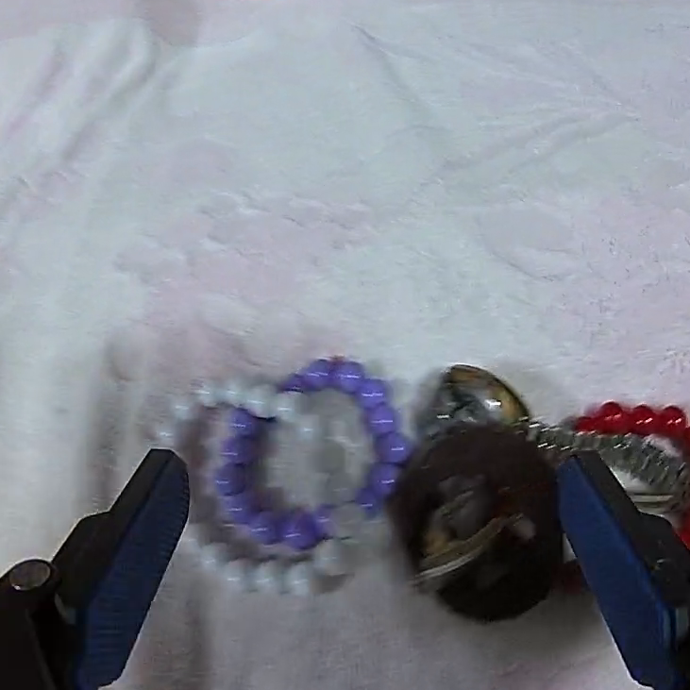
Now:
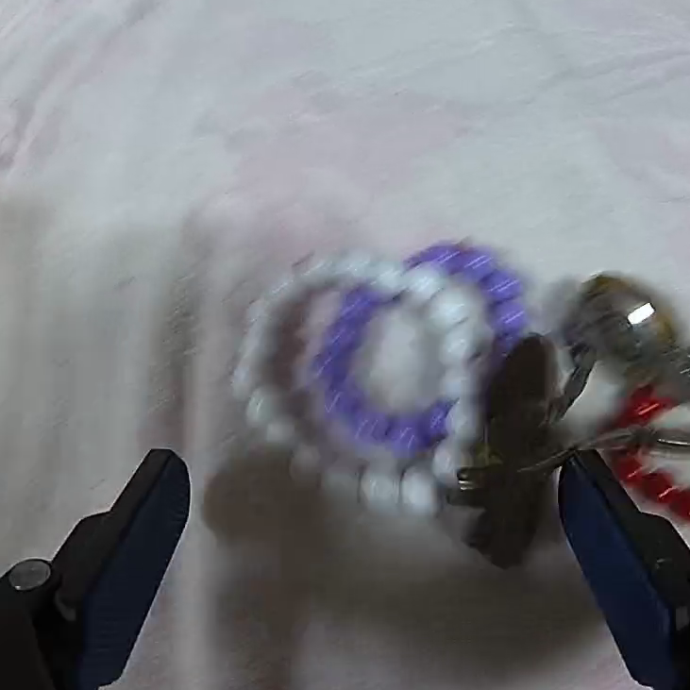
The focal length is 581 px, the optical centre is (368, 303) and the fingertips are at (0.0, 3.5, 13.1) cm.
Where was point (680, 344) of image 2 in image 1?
[546, 419]
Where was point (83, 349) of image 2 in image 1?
[33, 468]
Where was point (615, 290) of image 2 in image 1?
[469, 380]
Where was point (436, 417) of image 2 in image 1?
[322, 518]
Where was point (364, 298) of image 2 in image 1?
[251, 417]
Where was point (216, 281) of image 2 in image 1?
[133, 404]
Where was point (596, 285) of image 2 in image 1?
[448, 379]
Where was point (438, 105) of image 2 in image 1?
[328, 217]
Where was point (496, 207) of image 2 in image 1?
[373, 312]
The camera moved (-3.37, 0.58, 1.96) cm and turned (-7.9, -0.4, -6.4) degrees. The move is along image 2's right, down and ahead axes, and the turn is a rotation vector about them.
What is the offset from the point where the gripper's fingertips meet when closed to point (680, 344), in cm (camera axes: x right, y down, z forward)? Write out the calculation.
Match in image 1: (546, 419)
Lens distortion: too large to triangulate
Estimated depth ≈ 13.6 cm
Right of the camera ≈ 8.2 cm
Down from the camera ≈ 1.1 cm
Offset = (right, down, depth) − fingertips = (8.2, 1.1, 13.6) − (0.0, 3.5, 13.1) = (8.2, -2.4, 0.5) cm
If I closed now, would that point be between the fingertips? no
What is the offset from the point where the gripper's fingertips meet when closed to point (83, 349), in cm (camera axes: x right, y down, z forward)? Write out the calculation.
Match in image 1: (33, 468)
Lens distortion: too large to triangulate
Estimated depth ≈ 15.1 cm
Right of the camera ≈ -8.1 cm
Down from the camera ≈ 1.3 cm
Offset = (right, down, depth) − fingertips = (-8.1, 1.3, 15.1) − (0.0, 3.5, 13.1) = (-8.1, -2.2, 2.0) cm
If I closed now, would that point be between the fingertips? no
